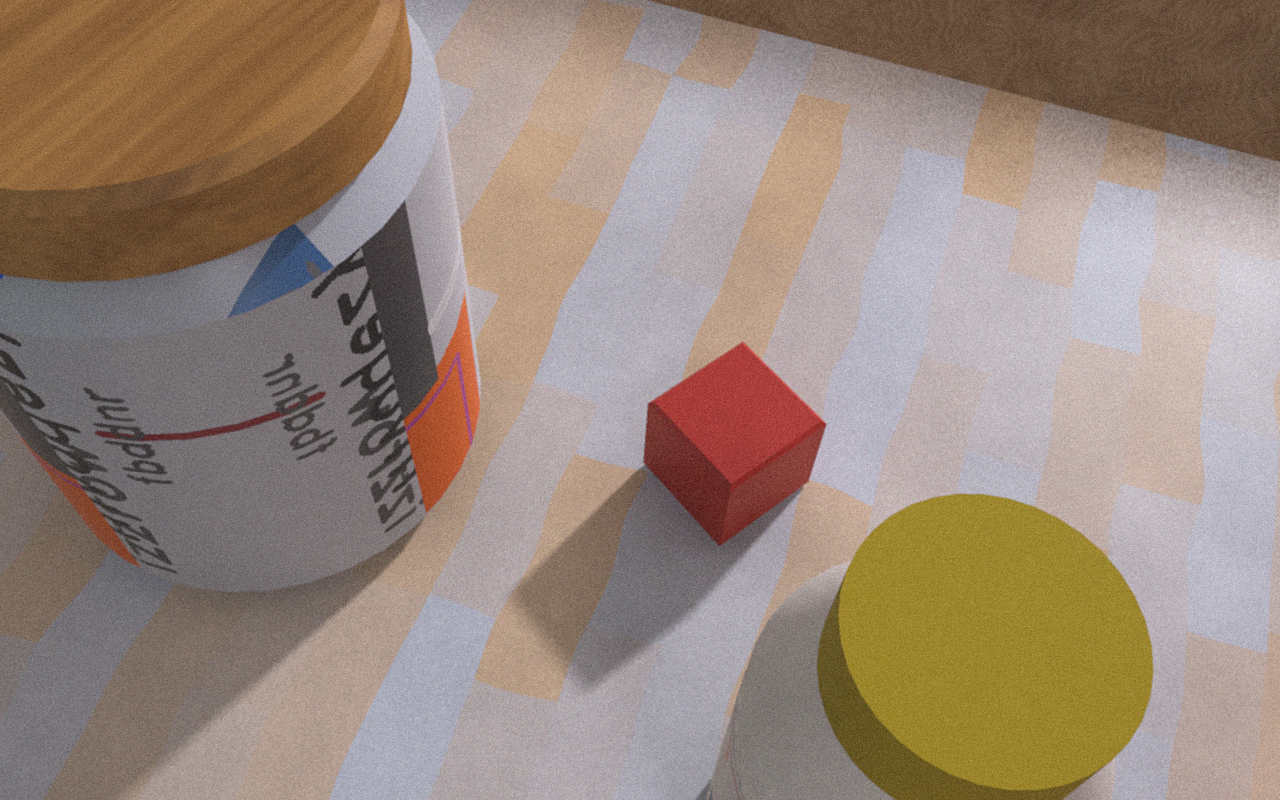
Check which of the spot at pixel <1156, 99> and the bottle at <945, 667> is farther from the camera.
Answer:
the spot at pixel <1156, 99>
What's the distance to the block at <731, 442> from the camera position? Round it.
Answer:
about 20 centimeters
I need to know which of the spot at pixel <1000, 247> and the spot at pixel <1100, 717> is farther from the camera.
Answer:
the spot at pixel <1000, 247>
What depth does the camera see the spot at pixel <928, 177> at? Round it.
Answer:
about 27 centimeters
